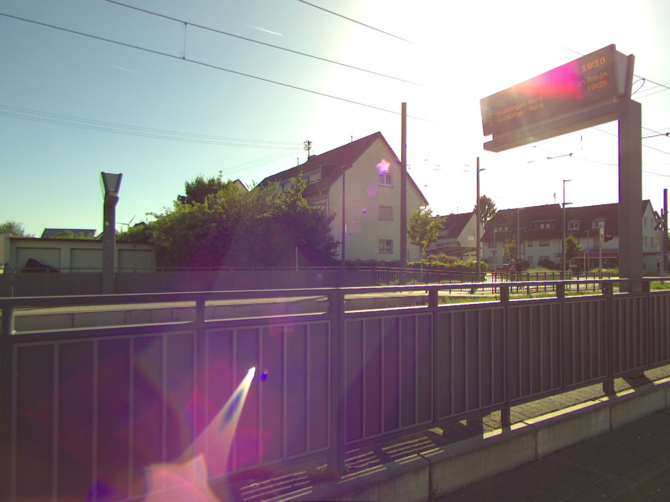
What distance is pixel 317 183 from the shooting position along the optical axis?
32525 millimetres

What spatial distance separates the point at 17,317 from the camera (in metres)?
8.30

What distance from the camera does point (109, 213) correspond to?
11.5 m

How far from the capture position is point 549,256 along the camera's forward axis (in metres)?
70.5

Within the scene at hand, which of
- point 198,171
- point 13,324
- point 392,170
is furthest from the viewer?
point 198,171

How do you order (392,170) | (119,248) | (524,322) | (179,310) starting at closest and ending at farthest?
(524,322) < (179,310) < (119,248) < (392,170)

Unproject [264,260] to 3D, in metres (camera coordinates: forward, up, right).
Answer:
(26.73, -0.60, -4.57)

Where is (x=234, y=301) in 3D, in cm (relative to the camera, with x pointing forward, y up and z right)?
(1062, -127, -260)

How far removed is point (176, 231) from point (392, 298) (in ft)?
44.9

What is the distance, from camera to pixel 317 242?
1013 inches

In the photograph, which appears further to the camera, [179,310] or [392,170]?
[392,170]

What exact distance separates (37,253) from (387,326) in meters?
26.3

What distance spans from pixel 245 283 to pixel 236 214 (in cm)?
1048

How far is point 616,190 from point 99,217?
11767mm

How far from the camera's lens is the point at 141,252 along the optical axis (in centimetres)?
2921

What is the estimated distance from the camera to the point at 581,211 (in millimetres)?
69081

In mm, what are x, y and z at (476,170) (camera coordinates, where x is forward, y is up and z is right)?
(33707, 6277, 11496)

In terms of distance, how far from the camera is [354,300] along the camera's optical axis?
41.3 ft

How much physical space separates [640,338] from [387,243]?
31902 millimetres

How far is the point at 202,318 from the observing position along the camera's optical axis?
10.1m

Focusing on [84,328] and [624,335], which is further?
[84,328]

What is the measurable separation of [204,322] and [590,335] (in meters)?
7.32
